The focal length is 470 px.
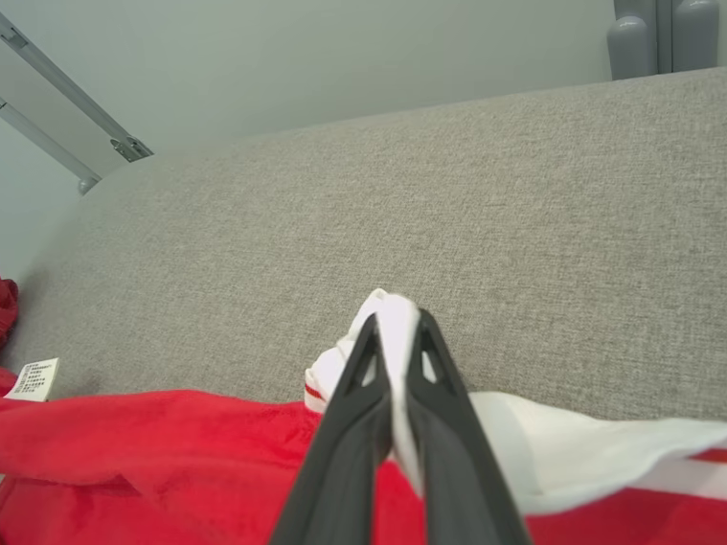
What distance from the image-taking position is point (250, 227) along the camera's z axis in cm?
31.7

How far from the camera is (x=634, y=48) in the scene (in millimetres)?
474

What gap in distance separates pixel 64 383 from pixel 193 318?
11.3cm

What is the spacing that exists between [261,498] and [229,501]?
19 mm

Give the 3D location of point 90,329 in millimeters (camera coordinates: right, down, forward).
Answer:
(-195, 41, 341)

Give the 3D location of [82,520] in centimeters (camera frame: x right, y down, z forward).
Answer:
(-13.1, 11.6, 21.7)

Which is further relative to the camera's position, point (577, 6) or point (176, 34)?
point (176, 34)

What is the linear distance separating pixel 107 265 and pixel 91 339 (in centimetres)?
7.8

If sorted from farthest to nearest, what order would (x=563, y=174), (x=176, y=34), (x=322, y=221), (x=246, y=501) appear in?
(x=176, y=34) > (x=322, y=221) > (x=563, y=174) > (x=246, y=501)

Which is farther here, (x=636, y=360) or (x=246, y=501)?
(x=246, y=501)

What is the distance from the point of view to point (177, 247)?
34.7cm

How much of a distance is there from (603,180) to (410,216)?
94 millimetres

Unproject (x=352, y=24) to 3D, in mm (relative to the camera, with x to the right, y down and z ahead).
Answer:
(-13, -299, 573)

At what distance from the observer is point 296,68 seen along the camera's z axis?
0.66m

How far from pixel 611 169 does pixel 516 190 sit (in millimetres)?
43

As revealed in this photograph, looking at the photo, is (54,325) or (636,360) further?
(54,325)

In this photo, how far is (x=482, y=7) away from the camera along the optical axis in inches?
19.80

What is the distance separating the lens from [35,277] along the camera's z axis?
46.2cm

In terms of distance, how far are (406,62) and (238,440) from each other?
527 millimetres

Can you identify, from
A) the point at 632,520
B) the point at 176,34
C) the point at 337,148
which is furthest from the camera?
the point at 176,34

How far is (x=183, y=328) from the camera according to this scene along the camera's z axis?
0.940 feet

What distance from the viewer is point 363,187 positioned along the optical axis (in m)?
0.28

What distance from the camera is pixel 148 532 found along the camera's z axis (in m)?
0.20
